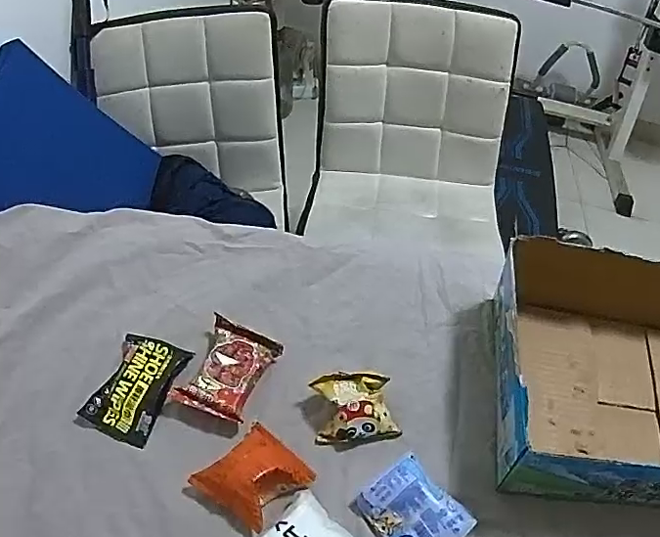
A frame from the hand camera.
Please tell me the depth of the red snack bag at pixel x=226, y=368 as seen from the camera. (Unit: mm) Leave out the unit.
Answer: 594
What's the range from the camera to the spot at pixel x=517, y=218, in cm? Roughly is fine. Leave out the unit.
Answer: 169
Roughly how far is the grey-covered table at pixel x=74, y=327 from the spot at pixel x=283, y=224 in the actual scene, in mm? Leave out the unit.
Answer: 631
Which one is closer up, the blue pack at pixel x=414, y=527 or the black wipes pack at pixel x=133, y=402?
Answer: blue pack
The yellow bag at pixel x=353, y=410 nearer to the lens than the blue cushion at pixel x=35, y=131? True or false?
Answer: True.
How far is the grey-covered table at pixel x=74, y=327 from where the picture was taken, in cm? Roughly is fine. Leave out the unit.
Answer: 65
